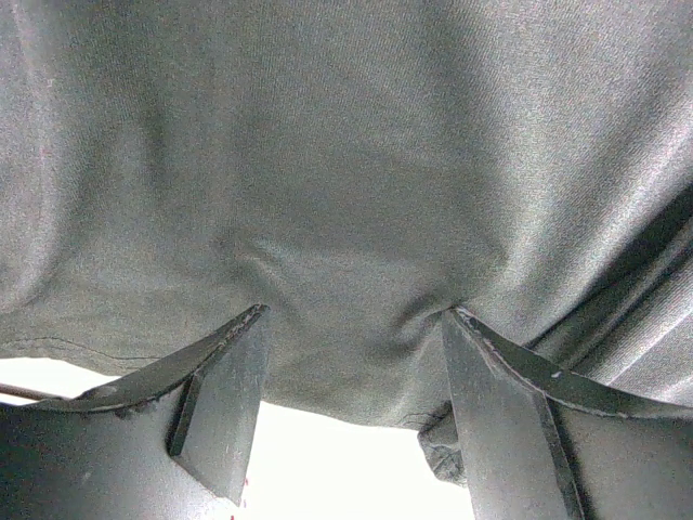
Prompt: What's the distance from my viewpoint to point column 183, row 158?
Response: About 11.4 cm.

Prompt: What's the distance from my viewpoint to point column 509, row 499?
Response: About 8.4 cm.

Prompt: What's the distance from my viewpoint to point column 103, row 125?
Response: About 10.7 cm.

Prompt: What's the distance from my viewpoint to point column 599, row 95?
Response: About 8.9 cm.

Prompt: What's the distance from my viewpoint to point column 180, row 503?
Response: About 7.8 cm.

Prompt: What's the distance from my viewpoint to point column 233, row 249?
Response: About 13.1 cm.

